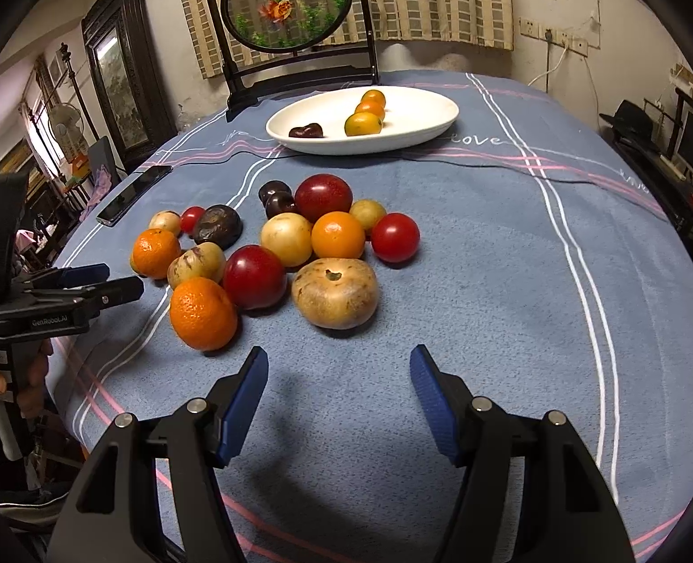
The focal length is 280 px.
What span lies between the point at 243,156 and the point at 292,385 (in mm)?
311

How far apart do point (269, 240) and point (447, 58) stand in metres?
1.20

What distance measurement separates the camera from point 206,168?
1.116ft

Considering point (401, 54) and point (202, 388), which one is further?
point (401, 54)

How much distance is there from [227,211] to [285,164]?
0.368 feet

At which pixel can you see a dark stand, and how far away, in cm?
[299,46], 43.3 cm

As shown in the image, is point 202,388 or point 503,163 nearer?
point 202,388

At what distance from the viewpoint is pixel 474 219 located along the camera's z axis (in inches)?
7.50

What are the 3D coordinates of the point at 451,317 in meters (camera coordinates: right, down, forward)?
(0.058, 0.020, 0.145)

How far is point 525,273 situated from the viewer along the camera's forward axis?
154 millimetres

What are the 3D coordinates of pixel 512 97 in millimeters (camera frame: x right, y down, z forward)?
(325, -355, 371)

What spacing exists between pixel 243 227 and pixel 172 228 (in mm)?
82

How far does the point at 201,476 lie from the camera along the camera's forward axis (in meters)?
0.04

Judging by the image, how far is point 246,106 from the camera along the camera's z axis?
55.6 centimetres

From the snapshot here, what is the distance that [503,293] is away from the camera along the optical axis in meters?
0.15

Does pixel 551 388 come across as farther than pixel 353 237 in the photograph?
No

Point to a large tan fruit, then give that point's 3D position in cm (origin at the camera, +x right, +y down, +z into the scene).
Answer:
(335, 292), at (-0.5, 0.5, 13.3)

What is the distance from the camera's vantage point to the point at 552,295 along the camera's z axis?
0.458ft

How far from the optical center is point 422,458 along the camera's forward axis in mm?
100
